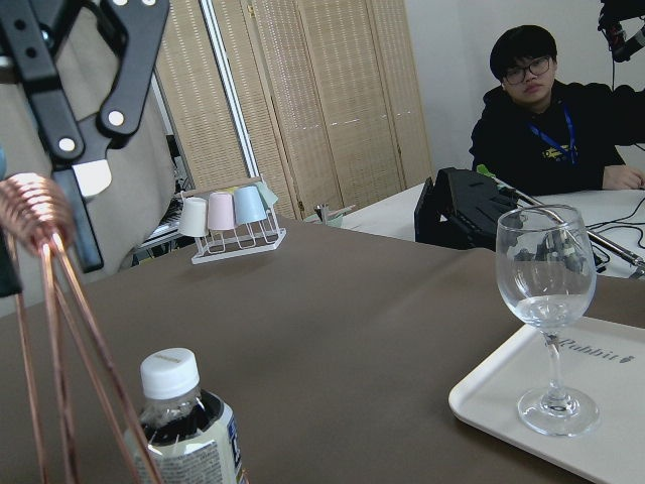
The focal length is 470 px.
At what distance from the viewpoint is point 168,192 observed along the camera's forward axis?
6.474 feet

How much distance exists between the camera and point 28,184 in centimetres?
13.9

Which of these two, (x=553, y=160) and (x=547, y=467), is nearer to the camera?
(x=547, y=467)

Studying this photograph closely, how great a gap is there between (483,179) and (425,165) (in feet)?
5.467

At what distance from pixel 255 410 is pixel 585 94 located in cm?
151.8

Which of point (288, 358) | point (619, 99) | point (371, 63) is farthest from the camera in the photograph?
point (371, 63)

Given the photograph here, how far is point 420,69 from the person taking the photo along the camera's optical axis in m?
3.128

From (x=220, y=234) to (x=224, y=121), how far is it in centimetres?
73.9

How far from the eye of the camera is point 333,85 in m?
2.231

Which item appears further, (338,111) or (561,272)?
(338,111)

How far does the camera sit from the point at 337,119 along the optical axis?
2268 millimetres

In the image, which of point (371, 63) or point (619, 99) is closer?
point (619, 99)

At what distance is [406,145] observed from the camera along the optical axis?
2.544 m

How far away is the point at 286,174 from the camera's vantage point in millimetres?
1952

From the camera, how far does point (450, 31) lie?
9.340 feet

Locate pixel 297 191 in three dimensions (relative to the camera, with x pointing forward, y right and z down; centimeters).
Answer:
(199.6, -11.2, -21.1)

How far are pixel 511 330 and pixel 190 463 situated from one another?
0.452 m

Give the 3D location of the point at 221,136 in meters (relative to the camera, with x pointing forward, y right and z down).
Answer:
(1.891, -0.416, -0.421)

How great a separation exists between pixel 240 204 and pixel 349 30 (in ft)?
4.874

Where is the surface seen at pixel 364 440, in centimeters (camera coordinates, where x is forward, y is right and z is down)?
(46.7, 4.1, 20.0)

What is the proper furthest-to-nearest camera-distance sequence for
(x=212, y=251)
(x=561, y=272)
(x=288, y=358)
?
(x=212, y=251) > (x=288, y=358) > (x=561, y=272)

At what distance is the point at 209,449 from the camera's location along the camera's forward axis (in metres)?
0.262

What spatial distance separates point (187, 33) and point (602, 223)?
5.020 feet
